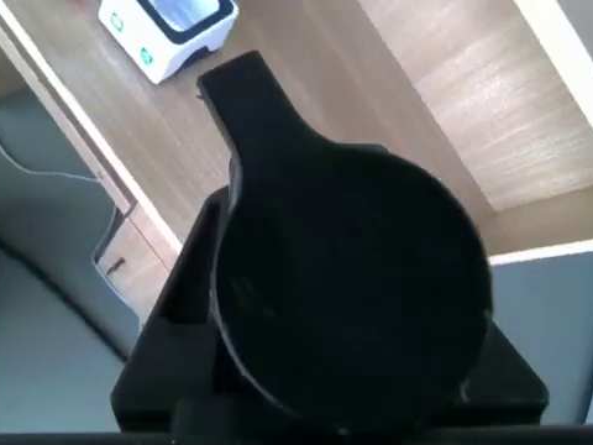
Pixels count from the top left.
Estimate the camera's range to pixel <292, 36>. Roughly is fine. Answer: 57 centimeters
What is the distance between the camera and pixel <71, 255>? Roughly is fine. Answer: 96 centimeters
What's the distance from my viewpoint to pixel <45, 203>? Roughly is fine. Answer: 95 centimeters
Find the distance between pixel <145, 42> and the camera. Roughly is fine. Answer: 39 centimeters
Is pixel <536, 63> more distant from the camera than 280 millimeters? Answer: yes
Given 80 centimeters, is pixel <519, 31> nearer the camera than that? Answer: yes
